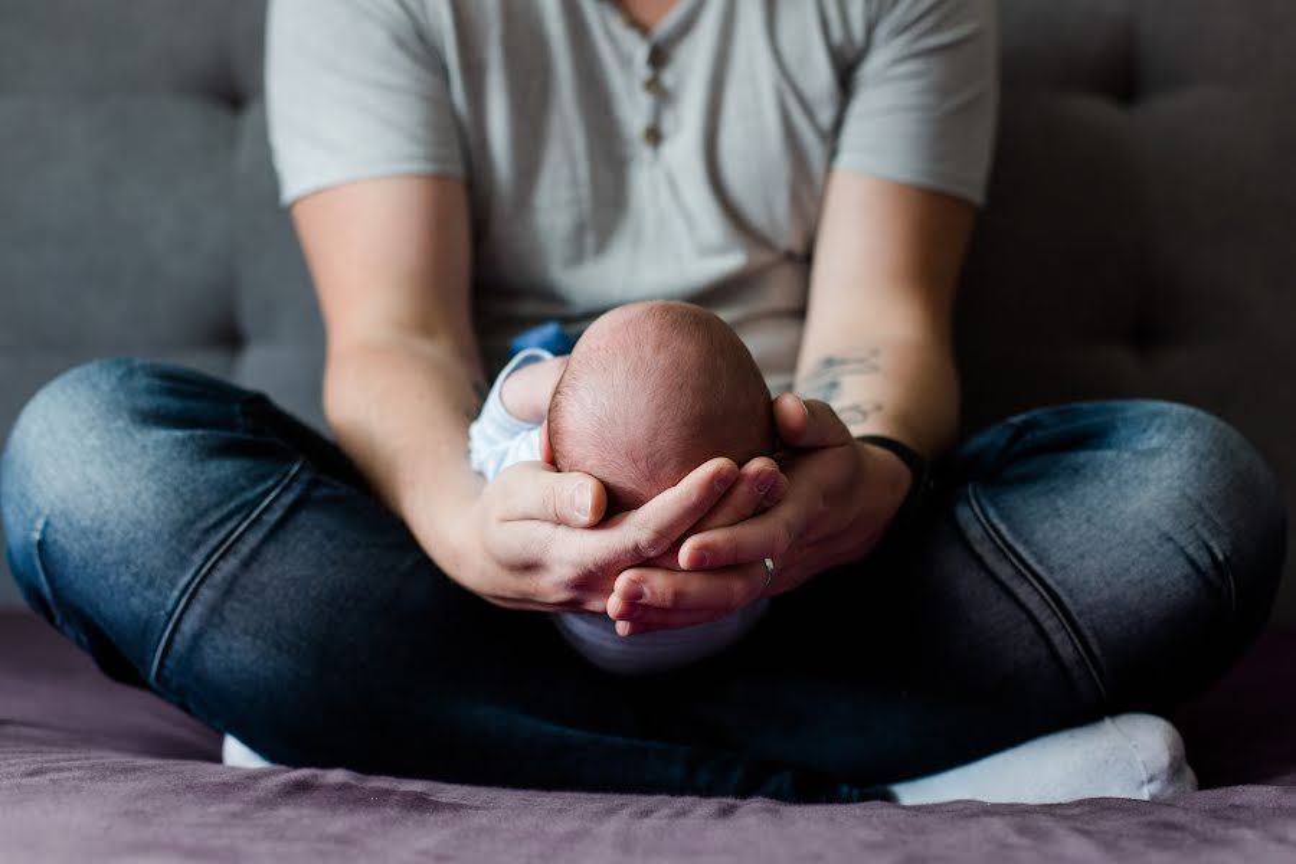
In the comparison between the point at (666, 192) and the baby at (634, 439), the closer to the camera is the baby at (634, 439).
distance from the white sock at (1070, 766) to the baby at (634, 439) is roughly 0.31 metres
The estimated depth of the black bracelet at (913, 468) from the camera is 1.24 metres.
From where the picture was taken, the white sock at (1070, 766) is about 1.17 metres away.
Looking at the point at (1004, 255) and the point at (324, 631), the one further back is the point at (1004, 255).
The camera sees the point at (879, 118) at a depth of 1.48 metres.
